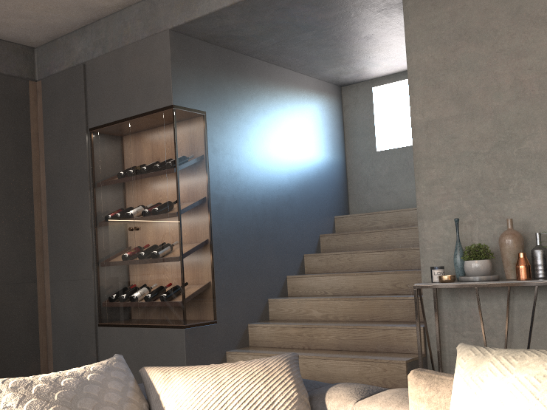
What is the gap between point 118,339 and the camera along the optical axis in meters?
5.08

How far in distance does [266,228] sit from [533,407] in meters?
4.21

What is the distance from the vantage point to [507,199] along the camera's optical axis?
4023 millimetres

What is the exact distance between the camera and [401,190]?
20.7ft

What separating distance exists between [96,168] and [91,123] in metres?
0.37

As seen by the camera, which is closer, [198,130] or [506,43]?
[506,43]

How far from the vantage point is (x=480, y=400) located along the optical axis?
1.46 metres

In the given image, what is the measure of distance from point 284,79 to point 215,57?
3.00ft

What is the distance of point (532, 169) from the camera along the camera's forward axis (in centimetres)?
394

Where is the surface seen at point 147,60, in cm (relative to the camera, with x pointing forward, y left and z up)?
(497, 96, 109)

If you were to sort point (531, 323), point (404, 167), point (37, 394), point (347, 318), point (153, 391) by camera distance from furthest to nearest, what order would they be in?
point (404, 167) → point (347, 318) → point (531, 323) → point (153, 391) → point (37, 394)

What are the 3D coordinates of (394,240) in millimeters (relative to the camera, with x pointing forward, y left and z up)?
(5676, -1050, -309)

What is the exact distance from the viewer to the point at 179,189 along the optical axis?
15.6 feet

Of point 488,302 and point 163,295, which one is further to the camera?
point 163,295

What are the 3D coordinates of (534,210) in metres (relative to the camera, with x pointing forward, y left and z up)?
(3.92, -1.56, -0.04)

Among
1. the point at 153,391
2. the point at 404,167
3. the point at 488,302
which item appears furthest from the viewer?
the point at 404,167

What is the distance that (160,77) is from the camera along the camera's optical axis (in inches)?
192

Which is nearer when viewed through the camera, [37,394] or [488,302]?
[37,394]

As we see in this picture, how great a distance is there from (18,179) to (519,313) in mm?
4127

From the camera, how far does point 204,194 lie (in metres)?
4.96

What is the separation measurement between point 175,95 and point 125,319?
177 centimetres

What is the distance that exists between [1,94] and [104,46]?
1046 millimetres

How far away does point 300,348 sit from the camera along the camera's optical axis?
16.0 ft
